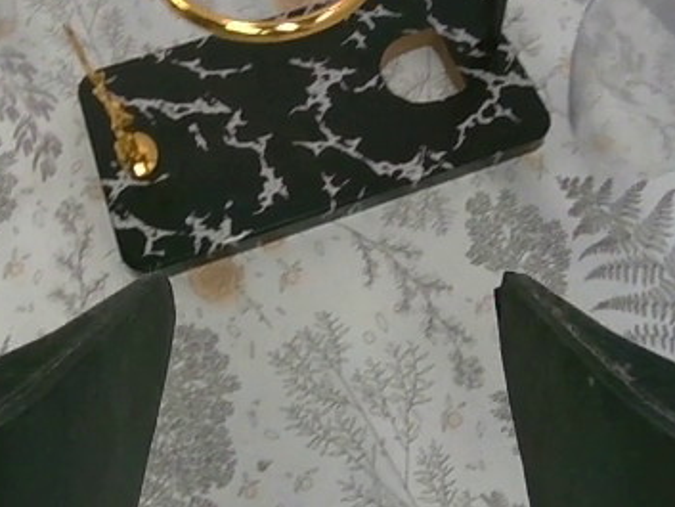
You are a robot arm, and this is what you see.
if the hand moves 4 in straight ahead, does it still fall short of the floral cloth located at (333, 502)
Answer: No.
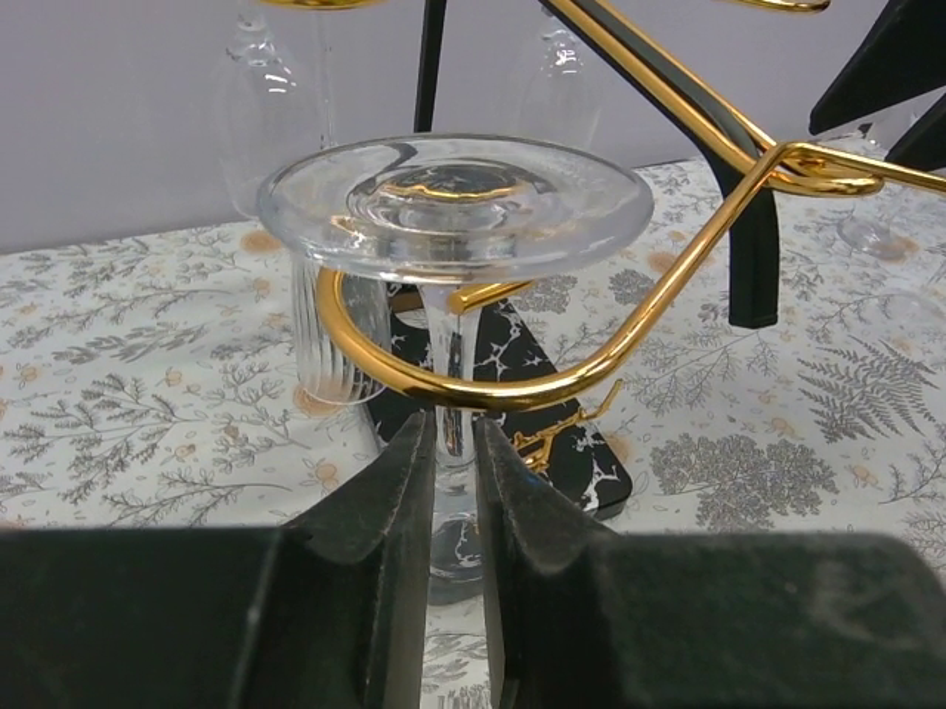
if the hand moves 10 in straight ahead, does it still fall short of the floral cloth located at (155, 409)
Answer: No.
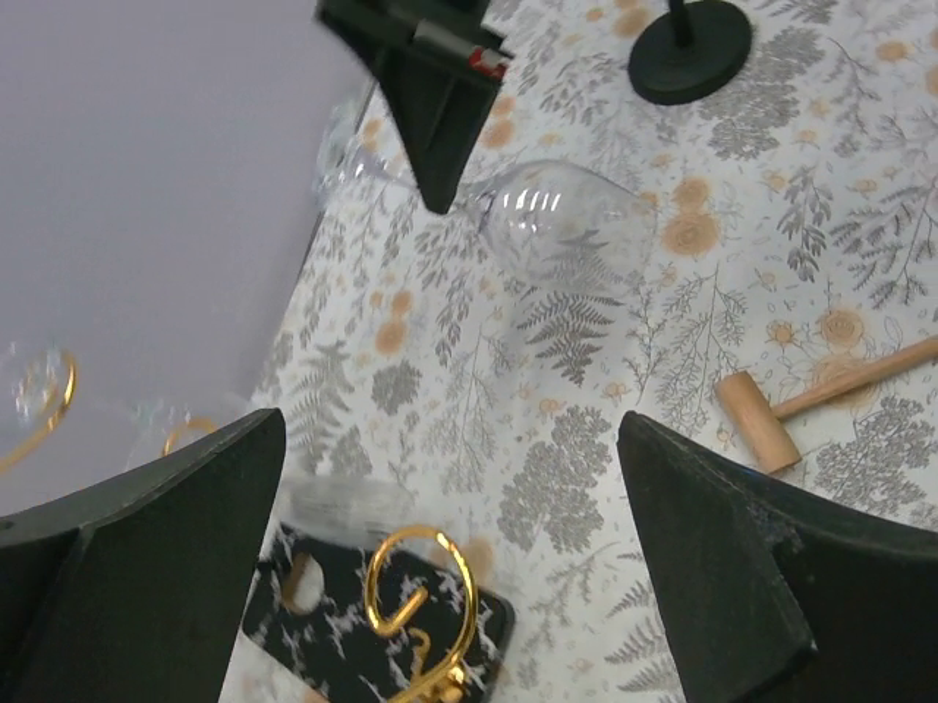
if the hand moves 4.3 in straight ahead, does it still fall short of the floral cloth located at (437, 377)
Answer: Yes.
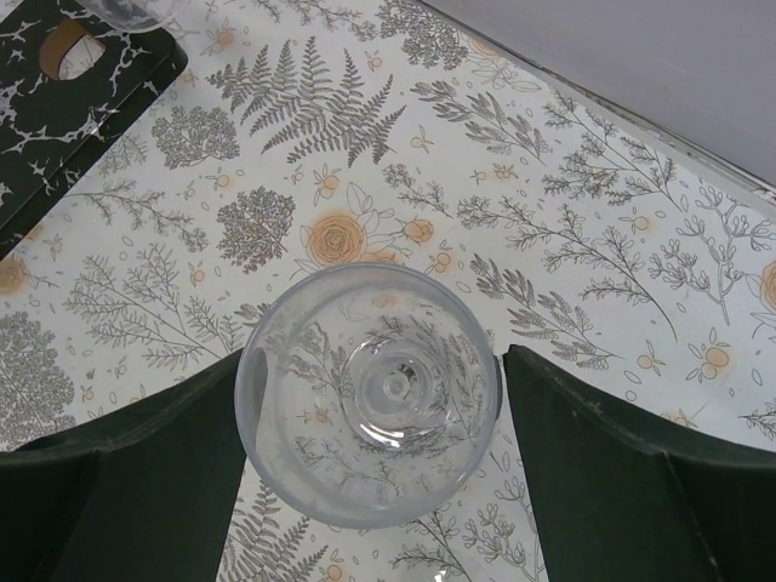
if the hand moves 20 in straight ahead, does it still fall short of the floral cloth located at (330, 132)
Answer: No.
